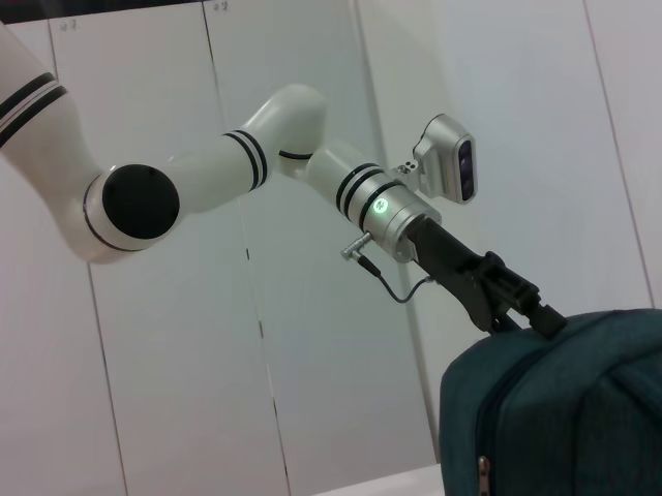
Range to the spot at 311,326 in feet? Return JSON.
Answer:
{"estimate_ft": 4.9}
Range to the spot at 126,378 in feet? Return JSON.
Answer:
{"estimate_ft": 4.9}
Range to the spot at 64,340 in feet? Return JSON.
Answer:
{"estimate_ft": 4.9}
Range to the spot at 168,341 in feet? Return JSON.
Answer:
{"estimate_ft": 4.9}
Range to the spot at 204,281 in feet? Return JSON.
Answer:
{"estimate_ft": 4.9}
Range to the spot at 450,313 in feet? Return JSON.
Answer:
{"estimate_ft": 4.2}
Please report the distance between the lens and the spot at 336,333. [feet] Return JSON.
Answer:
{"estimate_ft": 4.9}
